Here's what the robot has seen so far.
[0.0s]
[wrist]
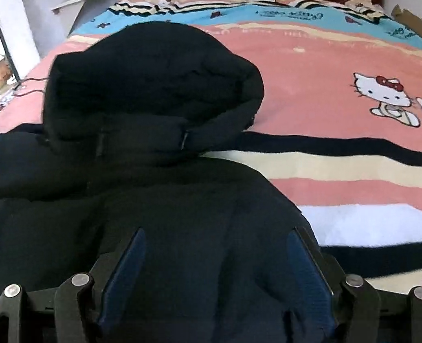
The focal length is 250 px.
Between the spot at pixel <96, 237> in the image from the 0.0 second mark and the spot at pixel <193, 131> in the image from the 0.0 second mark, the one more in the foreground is the spot at pixel <96, 237> in the image from the 0.0 second mark.
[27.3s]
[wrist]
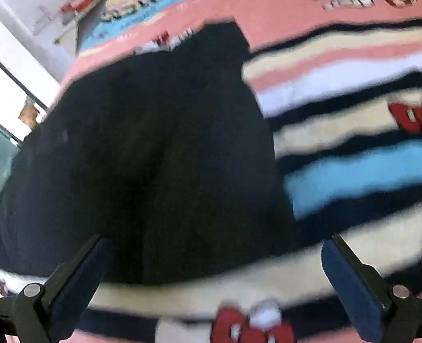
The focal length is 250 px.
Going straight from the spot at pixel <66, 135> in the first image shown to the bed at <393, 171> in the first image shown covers 0.455 metres.
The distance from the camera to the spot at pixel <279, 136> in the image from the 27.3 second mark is 0.297 metres.
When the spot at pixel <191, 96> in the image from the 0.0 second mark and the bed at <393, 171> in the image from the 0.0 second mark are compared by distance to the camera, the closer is the bed at <393, 171> in the image from the 0.0 second mark.
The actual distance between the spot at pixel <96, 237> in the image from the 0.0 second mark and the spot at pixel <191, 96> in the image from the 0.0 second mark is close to 0.251 metres.
